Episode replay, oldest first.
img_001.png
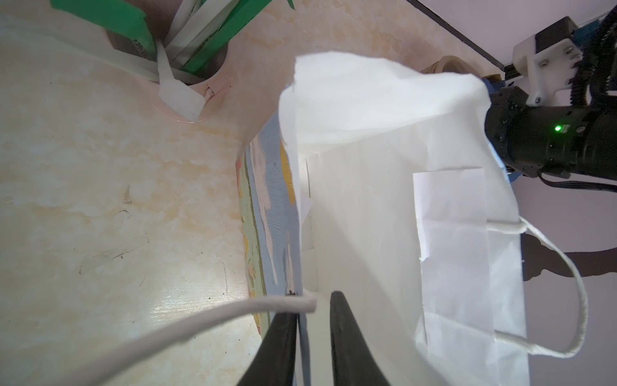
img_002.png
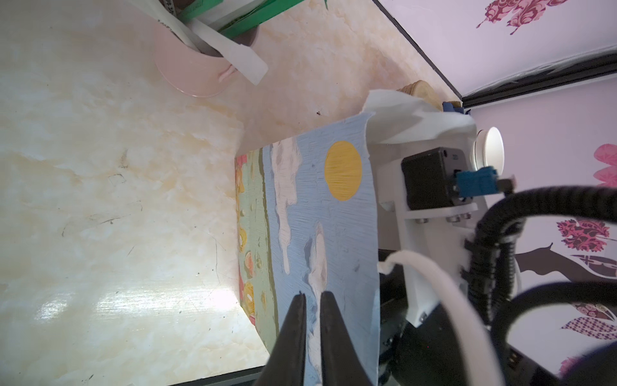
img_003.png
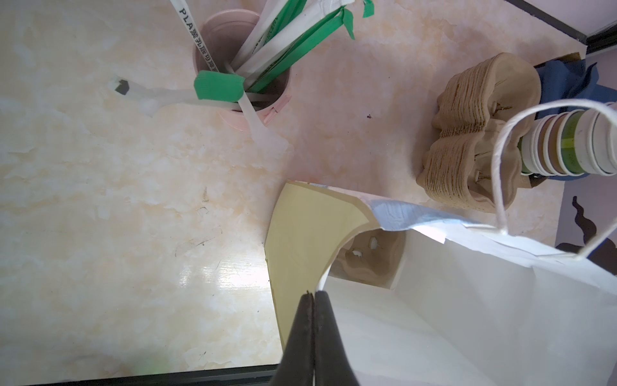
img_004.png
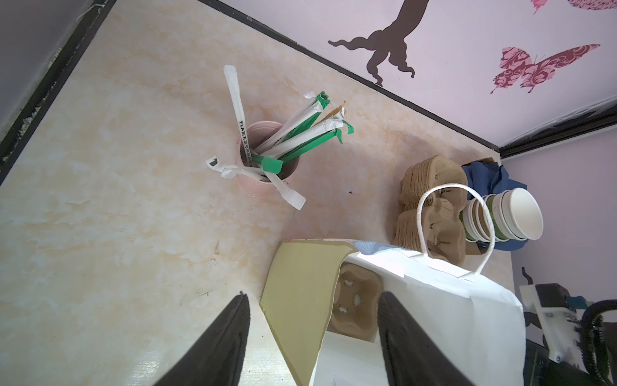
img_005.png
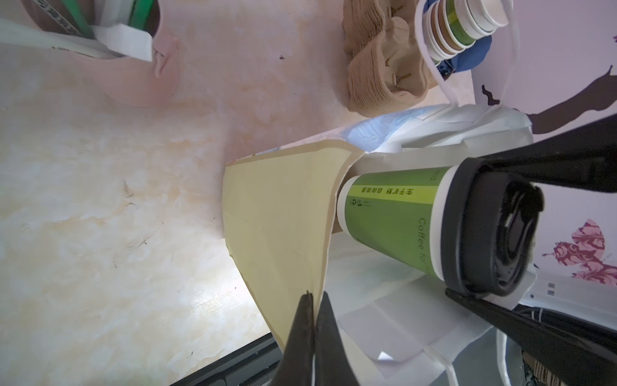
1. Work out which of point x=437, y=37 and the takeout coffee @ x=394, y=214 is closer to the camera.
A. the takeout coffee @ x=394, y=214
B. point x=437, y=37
A
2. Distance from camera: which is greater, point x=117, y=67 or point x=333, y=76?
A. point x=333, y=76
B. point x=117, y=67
A
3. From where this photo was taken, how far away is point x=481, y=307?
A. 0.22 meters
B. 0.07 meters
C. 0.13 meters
C
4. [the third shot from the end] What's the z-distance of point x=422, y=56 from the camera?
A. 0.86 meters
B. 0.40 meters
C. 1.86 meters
B
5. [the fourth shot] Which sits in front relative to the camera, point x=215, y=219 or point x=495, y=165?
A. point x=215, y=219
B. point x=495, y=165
A
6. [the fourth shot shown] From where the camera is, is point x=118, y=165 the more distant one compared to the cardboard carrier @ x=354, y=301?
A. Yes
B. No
B
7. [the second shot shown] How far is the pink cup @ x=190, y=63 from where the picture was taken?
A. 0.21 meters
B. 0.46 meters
A
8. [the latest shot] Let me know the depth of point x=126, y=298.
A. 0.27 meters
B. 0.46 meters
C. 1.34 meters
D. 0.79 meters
A
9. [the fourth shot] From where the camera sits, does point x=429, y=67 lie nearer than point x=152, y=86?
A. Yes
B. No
B
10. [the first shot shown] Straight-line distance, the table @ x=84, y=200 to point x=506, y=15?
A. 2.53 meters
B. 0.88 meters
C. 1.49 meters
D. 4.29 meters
B
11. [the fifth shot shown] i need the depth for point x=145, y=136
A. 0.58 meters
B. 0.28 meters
B
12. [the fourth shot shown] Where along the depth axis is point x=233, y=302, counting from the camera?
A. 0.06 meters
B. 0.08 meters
B
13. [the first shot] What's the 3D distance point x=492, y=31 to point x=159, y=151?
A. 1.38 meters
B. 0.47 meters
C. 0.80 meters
C
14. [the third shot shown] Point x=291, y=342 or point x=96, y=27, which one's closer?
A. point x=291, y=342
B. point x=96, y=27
A
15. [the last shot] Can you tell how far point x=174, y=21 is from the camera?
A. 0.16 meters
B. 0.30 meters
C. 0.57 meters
B
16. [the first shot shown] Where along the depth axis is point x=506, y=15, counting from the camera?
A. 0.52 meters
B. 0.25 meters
A
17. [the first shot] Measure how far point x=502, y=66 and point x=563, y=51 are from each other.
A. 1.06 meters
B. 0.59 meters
B
